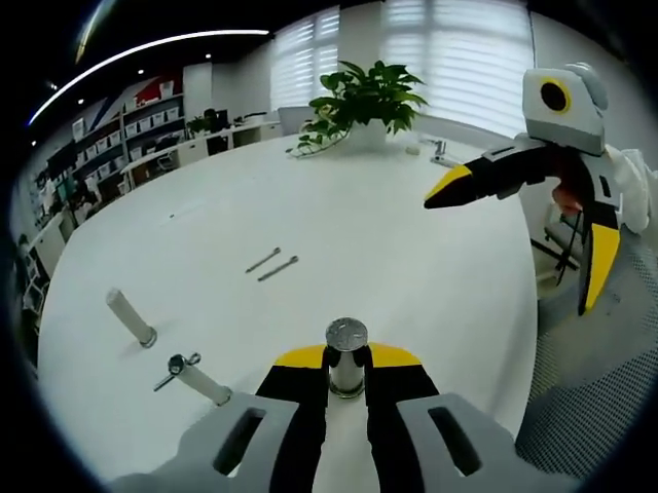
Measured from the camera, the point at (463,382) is 0.13 meters away.
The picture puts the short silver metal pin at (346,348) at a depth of 0.09 meters.
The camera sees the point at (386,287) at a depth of 0.22 meters.
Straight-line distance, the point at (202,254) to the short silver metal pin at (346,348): 0.25 meters.
